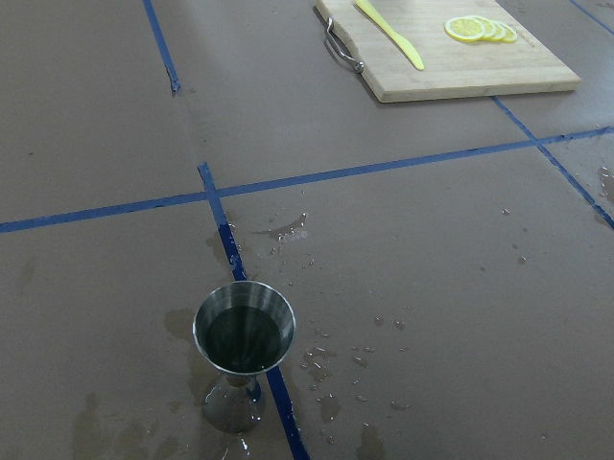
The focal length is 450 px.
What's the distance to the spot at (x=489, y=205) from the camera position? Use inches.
18.2 inches
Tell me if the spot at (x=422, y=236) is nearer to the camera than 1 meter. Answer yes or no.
Yes
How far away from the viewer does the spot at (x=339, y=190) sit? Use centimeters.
43.7 centimeters
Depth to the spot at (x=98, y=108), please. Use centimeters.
44.7 centimeters
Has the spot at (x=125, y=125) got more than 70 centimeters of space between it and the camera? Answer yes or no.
No
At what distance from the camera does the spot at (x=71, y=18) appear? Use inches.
21.0 inches
